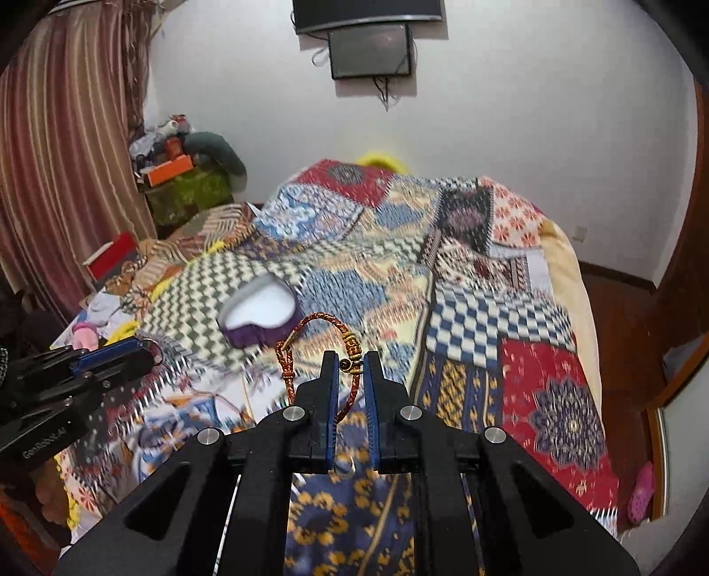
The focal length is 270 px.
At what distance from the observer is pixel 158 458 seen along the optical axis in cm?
14.9

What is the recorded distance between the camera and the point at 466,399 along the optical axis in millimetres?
223

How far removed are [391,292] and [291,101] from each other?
144.4 centimetres

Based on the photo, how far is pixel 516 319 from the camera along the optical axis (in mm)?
292

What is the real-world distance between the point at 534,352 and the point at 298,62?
1611 mm

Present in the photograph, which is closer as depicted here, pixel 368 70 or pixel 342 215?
pixel 342 215

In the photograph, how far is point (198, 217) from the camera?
3.693 feet

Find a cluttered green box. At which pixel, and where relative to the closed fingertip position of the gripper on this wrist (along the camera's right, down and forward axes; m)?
[185,186], offset (-0.940, -0.665, 1.198)

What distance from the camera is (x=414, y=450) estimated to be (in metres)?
0.067

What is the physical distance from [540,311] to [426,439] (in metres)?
0.333

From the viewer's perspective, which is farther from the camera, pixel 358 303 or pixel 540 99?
pixel 540 99

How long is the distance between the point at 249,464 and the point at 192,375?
0.847 feet

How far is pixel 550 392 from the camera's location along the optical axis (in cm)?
21.2

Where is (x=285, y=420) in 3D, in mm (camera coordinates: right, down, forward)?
(-18, 38, 75)

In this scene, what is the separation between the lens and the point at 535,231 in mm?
516

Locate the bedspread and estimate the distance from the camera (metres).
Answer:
[465,319], 0.289 metres

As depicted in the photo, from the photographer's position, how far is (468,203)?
0.630 m

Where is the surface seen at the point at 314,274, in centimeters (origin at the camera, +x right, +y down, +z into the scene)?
(-4.2, -2.5, 37.2)

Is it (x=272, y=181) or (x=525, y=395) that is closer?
(x=525, y=395)
